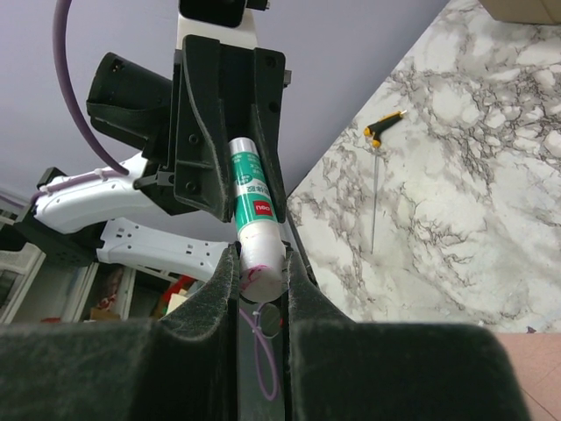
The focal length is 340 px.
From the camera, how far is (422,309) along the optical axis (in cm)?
41.8

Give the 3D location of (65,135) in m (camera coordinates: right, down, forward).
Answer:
(-0.427, -0.152, 0.666)

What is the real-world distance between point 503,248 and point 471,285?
2.08 inches

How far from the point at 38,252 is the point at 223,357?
2.841 m

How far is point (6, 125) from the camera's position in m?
0.634

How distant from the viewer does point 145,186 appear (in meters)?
0.352

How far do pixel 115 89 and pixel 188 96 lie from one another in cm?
9.6

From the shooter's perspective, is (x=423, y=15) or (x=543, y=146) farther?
(x=423, y=15)

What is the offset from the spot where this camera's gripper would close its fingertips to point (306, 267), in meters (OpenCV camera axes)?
(0.049, 0.081, 0.494)

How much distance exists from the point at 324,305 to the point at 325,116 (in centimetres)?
71.8

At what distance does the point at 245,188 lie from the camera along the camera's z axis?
162mm

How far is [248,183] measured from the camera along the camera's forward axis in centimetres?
16.3

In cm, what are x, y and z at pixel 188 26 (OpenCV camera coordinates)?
(-6.1, -11.9, 21.8)

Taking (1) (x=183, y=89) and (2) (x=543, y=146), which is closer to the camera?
(1) (x=183, y=89)

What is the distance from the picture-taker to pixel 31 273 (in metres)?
2.224

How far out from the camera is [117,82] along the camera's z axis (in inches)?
10.53

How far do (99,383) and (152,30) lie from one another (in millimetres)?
697

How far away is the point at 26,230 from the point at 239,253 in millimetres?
419

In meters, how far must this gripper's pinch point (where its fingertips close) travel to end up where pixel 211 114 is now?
0.091

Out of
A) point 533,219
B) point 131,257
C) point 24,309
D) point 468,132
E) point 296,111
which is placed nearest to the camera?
point 533,219

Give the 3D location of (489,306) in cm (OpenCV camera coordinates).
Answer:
(21.7, 9.9, 35.8)

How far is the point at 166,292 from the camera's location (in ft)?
9.784

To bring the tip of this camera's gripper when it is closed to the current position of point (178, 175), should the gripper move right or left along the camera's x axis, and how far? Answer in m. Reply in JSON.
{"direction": "left", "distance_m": 0.061}

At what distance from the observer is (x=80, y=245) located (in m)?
0.475

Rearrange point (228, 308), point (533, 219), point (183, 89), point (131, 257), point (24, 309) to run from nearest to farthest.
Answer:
point (228, 308)
point (183, 89)
point (533, 219)
point (131, 257)
point (24, 309)

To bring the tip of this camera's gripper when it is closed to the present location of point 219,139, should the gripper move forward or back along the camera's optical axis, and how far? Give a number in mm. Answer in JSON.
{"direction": "forward", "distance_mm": 31}

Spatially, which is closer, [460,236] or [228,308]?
[228,308]
